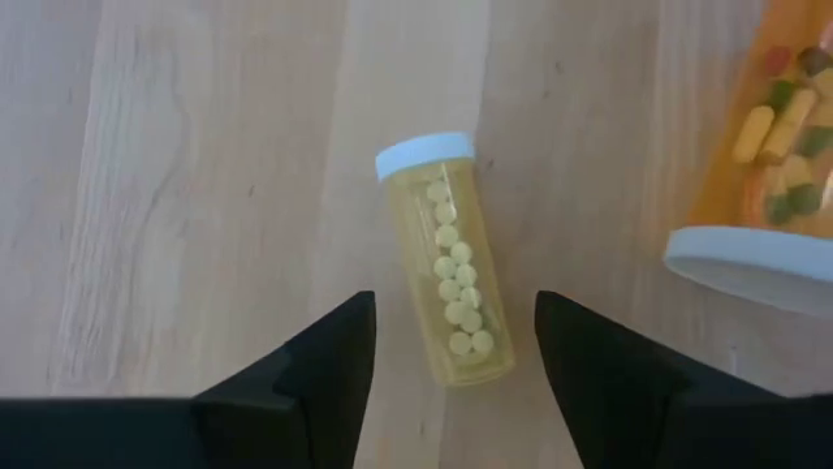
From the viewpoint of this photo, the translucent white-capped pill bottle located at (426, 164) is 4.1 in away.
From the image, the width of the translucent white-capped pill bottle located at (426, 164) is estimated at 0.9 in.
